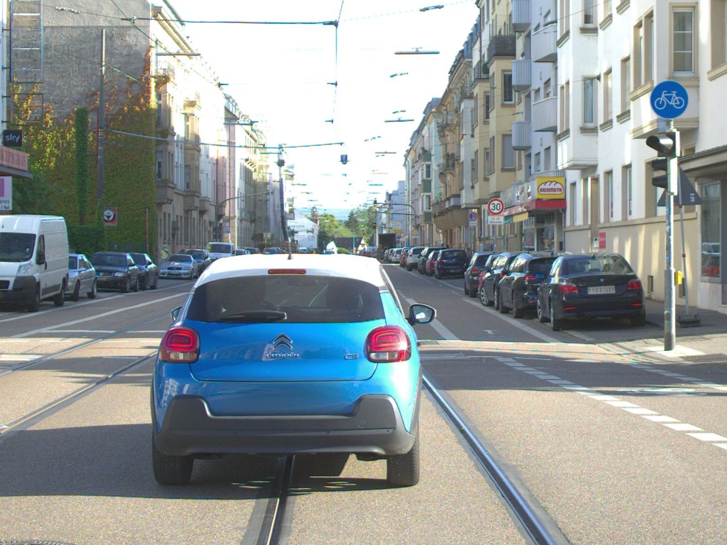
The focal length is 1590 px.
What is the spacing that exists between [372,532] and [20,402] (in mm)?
8262

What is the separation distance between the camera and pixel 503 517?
30.3 feet

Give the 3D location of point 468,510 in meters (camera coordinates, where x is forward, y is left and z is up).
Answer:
(9.49, -0.63, -1.41)

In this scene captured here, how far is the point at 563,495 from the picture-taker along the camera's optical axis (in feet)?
32.6

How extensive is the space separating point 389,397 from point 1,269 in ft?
104

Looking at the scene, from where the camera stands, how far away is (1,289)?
39513 millimetres

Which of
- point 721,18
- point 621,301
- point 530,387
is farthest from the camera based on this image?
point 721,18

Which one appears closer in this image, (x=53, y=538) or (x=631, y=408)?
(x=53, y=538)

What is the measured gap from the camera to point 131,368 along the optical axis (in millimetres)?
21050

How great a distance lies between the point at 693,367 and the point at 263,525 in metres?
13.6

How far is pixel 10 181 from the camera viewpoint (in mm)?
50594

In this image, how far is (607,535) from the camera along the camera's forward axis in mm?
8664

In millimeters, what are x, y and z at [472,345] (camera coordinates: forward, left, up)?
(25662, -1771, -1173)

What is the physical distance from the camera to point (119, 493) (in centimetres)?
1003

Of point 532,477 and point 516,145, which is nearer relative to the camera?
point 532,477

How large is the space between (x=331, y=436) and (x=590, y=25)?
1717 inches

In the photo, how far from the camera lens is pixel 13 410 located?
51.1 ft

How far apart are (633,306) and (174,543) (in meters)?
22.6

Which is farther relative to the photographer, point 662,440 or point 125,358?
point 125,358

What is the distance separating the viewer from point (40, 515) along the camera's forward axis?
9248 millimetres

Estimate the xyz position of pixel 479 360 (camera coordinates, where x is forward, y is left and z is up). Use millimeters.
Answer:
(22280, -1619, -1221)

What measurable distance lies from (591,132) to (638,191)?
16.6ft

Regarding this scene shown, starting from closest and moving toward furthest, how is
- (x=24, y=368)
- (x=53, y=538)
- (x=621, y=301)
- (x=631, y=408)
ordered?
(x=53, y=538), (x=631, y=408), (x=24, y=368), (x=621, y=301)
